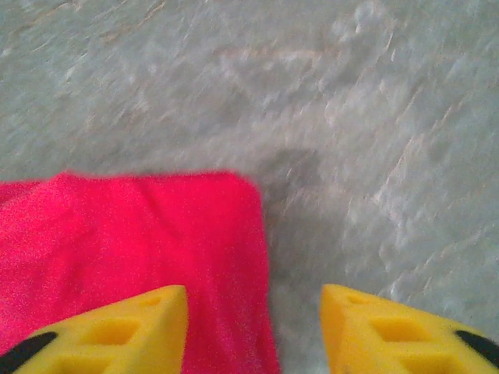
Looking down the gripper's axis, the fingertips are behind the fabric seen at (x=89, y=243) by 2 inches.
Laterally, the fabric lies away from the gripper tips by 3 inches to the left.
